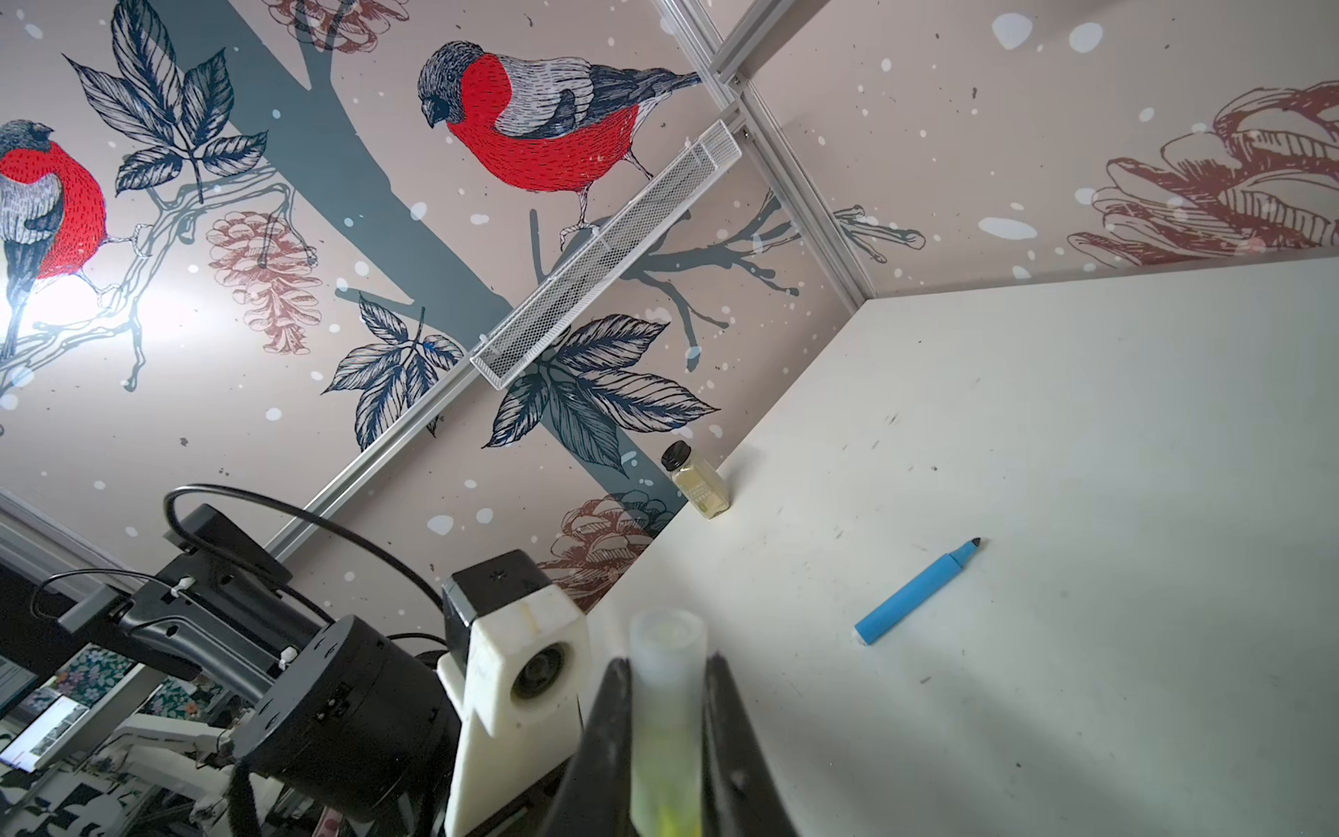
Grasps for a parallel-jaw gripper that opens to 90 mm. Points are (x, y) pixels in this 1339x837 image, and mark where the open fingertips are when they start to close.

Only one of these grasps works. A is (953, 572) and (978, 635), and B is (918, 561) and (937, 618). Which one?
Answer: B

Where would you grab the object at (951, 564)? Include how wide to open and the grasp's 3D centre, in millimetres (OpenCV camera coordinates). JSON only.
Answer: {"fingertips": [[909, 565], [949, 617]], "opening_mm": 55, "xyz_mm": [208, 134, 377]}

